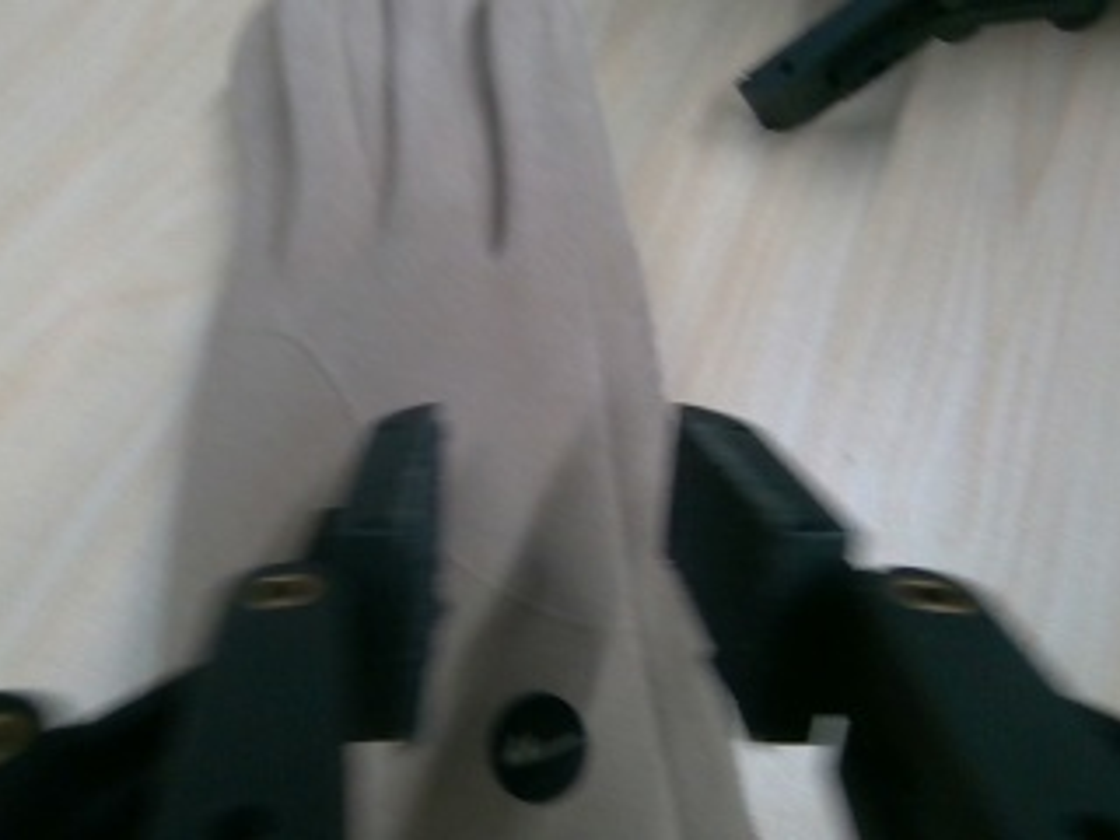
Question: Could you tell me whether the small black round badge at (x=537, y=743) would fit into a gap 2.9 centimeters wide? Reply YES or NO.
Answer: YES

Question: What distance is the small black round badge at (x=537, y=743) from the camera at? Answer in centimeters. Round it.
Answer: Somewhere near 12 centimeters.

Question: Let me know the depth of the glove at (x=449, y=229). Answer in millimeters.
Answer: Its depth is about 180 millimeters.

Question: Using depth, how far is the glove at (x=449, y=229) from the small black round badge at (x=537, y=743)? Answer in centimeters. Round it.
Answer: About 11 centimeters, straight-line.

